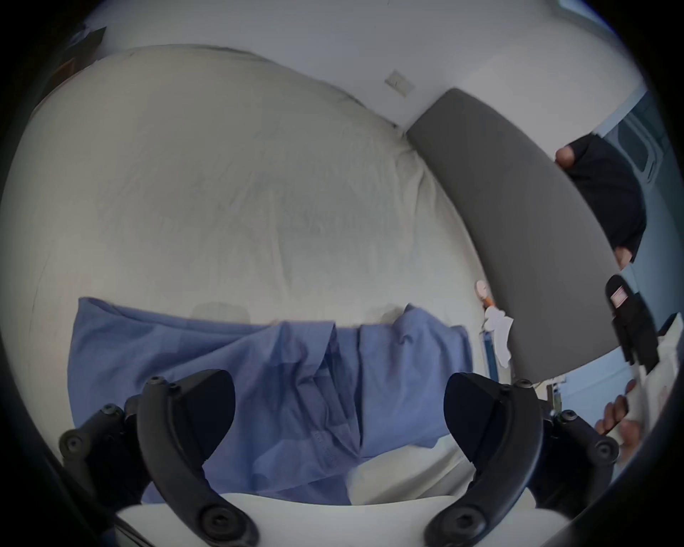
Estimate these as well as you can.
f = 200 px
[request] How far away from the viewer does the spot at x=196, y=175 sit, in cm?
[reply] 18.0 cm
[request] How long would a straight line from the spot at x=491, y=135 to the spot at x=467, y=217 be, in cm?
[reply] 42.5 cm
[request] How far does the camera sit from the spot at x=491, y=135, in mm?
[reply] 598 mm
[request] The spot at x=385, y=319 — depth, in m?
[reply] 0.255 m
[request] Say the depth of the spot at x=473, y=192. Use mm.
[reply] 690 mm
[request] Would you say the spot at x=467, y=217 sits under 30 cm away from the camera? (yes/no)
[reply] No
